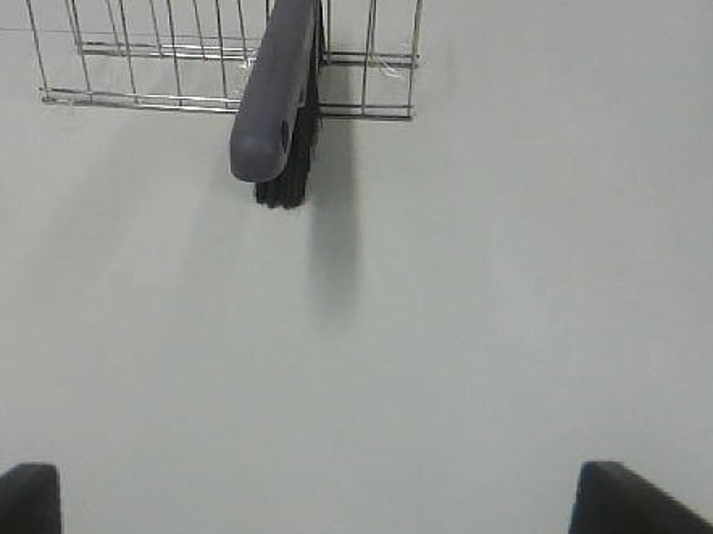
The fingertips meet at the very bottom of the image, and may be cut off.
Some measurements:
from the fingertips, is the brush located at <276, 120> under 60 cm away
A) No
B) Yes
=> B
